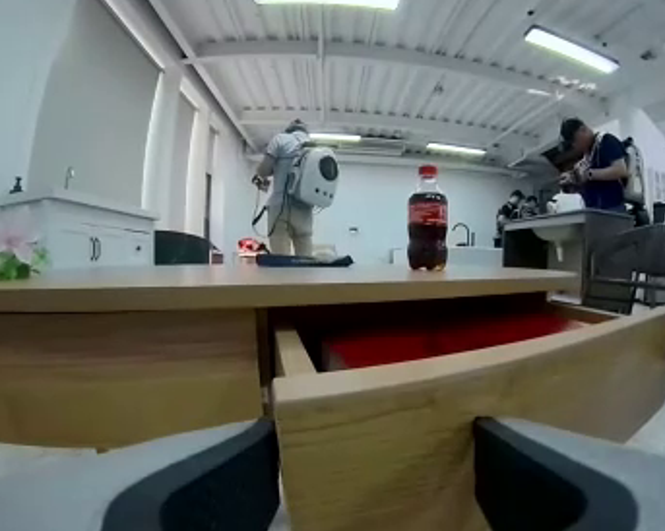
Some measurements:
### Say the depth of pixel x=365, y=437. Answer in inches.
The camera is 3.8 inches from pixel x=365, y=437.

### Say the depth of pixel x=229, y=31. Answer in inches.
The camera is 109.6 inches from pixel x=229, y=31.

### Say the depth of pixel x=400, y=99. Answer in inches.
The camera is 164.5 inches from pixel x=400, y=99.

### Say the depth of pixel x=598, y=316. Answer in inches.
The camera is 8.4 inches from pixel x=598, y=316.

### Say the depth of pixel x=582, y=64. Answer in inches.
The camera is 94.7 inches from pixel x=582, y=64.

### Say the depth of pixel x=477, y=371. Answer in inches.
The camera is 4.2 inches from pixel x=477, y=371.

